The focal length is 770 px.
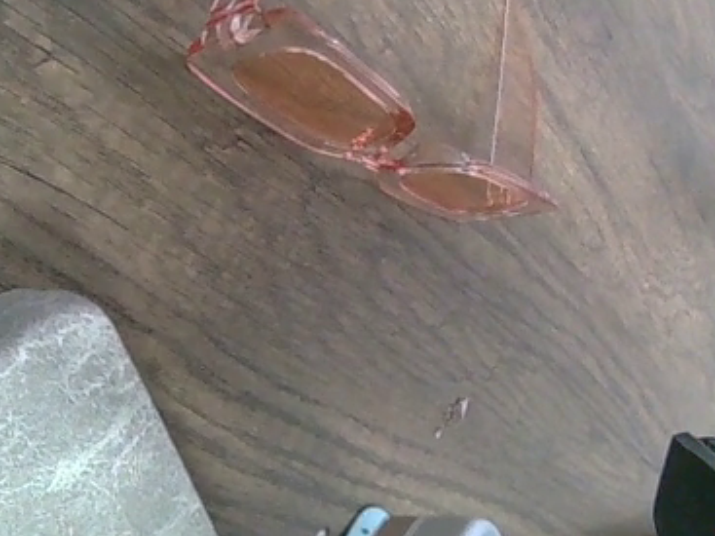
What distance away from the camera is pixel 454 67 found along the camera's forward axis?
0.297 m

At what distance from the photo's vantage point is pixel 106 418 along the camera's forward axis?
161 mm

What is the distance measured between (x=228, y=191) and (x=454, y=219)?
11.2 cm

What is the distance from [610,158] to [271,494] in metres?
0.253

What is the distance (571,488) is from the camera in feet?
1.330

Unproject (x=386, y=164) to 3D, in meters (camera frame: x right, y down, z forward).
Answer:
(0.009, -0.034, 0.252)

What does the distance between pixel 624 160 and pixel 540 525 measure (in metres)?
0.191

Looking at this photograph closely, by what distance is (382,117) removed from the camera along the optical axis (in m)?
0.214

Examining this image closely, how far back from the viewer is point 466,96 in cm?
30.4

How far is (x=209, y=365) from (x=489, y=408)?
15.5 centimetres

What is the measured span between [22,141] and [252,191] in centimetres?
7.3

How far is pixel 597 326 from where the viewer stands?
408 mm

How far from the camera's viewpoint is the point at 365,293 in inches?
10.81

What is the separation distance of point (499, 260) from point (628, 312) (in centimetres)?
13.5

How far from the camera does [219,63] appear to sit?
20.3 centimetres

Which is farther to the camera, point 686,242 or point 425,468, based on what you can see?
point 686,242

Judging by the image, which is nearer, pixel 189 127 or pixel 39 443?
pixel 39 443

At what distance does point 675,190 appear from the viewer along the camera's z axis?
462 mm

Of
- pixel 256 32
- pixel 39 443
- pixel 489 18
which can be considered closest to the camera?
pixel 39 443

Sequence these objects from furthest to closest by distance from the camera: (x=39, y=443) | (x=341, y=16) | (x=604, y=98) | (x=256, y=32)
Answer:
1. (x=604, y=98)
2. (x=341, y=16)
3. (x=256, y=32)
4. (x=39, y=443)

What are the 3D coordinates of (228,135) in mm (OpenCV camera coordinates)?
(-38, -39, 222)

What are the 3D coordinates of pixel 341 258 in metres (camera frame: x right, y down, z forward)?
(-0.006, -0.004, 0.263)
